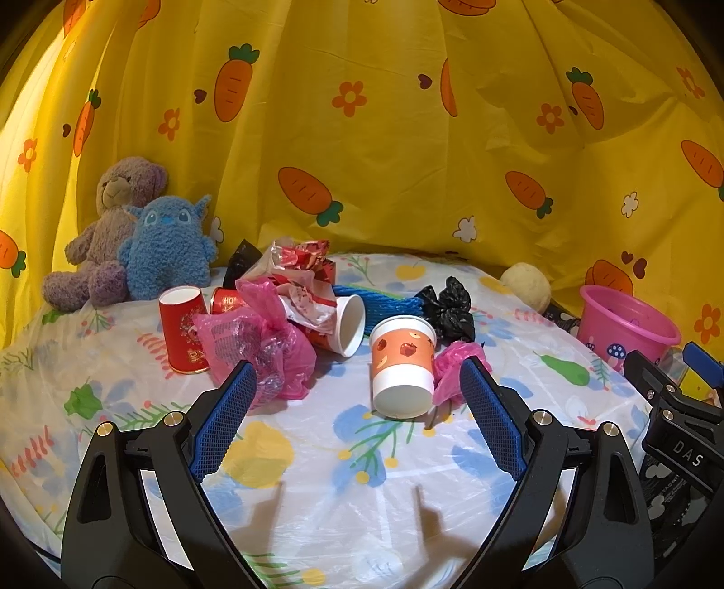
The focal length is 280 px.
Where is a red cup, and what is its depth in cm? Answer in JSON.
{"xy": [181, 329], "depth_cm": 24.3}
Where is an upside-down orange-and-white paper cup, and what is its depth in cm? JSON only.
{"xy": [401, 367], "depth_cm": 22.4}
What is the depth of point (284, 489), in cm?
15.8
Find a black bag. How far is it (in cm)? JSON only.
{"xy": [450, 309], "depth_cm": 34.4}
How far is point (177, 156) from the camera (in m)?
0.46
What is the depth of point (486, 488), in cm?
15.7
